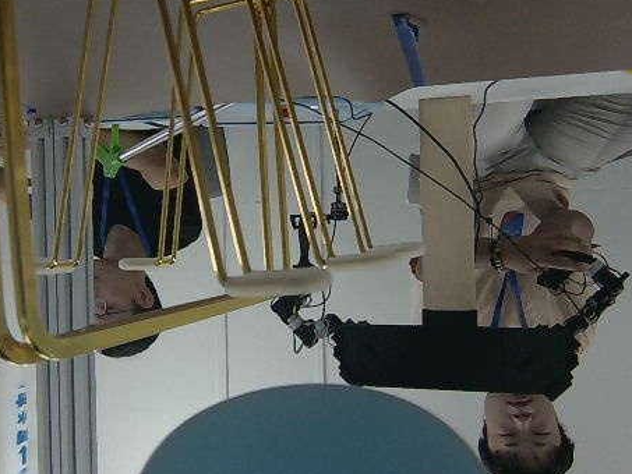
Prompt: Guess how far the surface at (448, 301) is from the lens. Report lengths in metres. Tell me briefly.
Response: 1.2 m or so.

Prompt: Which is closest to the camera between the surface at (523, 46) and the surface at (564, 326)? Answer in a sentence.
Response: The surface at (523, 46) is in front.

Prompt: How much distance separates the camera from the surface at (473, 374) (metres)? Answer in a sentence.
Response: I'd estimate 1.2 m.

Prompt: Report the depth value at the surface at (444, 126). Report lengths in metres. Tell me briefly.
Response: Depth: 1.2 m.

Prompt: What depth would a depth sensor at the camera report for the surface at (349, 349) (metres)? Tell me briefly.
Response: About 1.3 m.

Prompt: I need to know: is the surface at (424, 315) over 0.6 m from the camera? Yes or no?
Response: Yes

